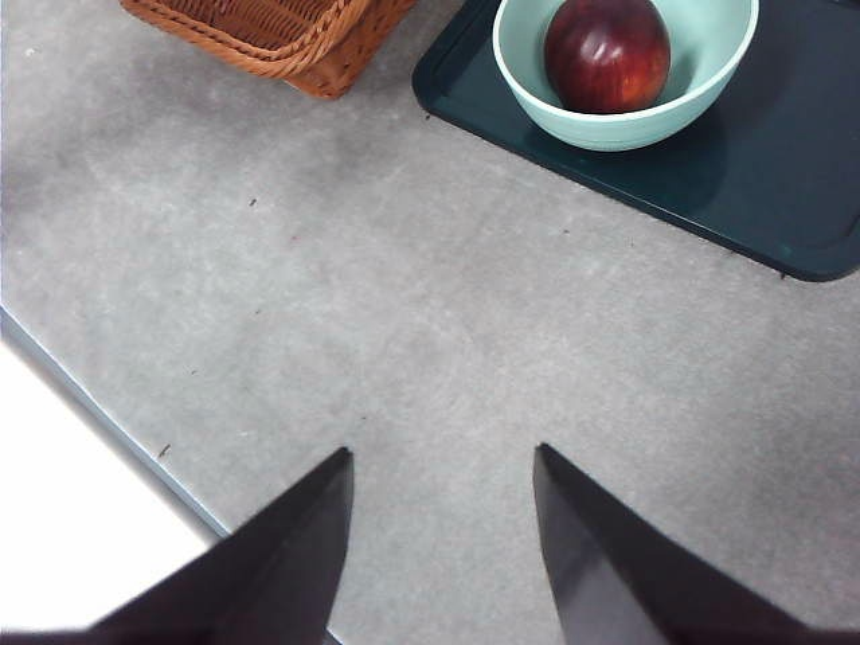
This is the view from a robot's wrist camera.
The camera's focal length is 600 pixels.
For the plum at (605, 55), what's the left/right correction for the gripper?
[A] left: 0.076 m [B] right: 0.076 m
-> B
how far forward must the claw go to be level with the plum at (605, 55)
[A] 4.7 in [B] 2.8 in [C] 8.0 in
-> C
